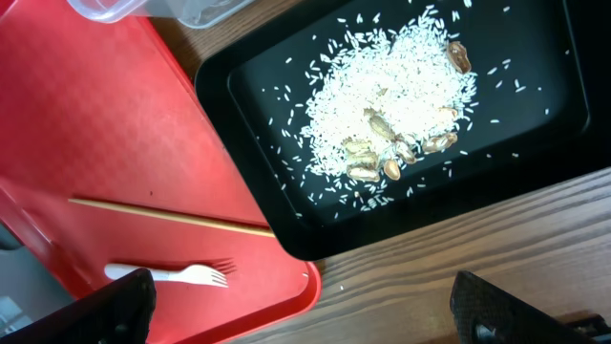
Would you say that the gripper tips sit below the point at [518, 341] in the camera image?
No.
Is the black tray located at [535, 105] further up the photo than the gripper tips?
Yes.
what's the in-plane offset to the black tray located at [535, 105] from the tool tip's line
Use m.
0.176 metres to the right, 0.020 metres up.
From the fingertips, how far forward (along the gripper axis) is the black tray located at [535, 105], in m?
Approximately 0.163 metres.
